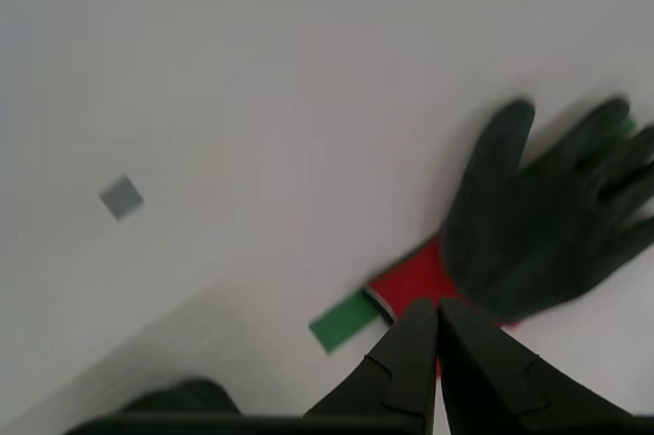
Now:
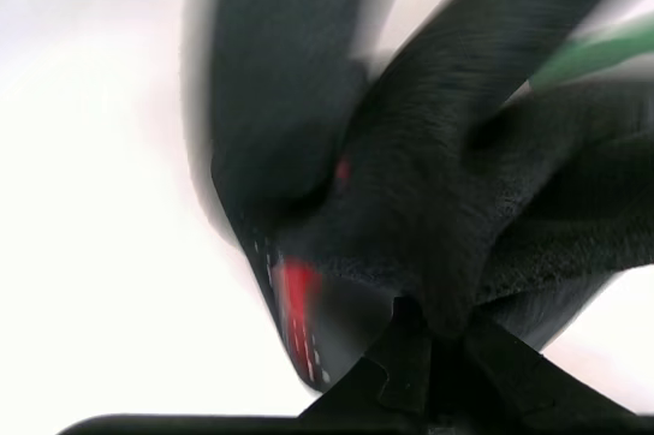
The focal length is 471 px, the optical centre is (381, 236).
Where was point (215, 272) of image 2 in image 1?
out of view
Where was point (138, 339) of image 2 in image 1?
out of view
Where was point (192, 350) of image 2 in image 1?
out of view
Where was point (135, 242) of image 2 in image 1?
out of view
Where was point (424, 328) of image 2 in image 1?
on the gripper
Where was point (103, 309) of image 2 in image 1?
out of view
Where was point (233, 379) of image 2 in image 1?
out of view
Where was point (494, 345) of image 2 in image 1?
on the gripper
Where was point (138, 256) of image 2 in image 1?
out of view
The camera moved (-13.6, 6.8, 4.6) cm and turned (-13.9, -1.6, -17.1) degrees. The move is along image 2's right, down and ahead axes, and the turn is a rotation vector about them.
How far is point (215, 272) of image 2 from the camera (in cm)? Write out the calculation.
In image 1: out of view, so can't triangulate
Estimated depth ≈ 32.6 cm
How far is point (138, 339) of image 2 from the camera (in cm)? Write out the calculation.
In image 1: out of view, so can't triangulate
Estimated depth ≈ 33.7 cm
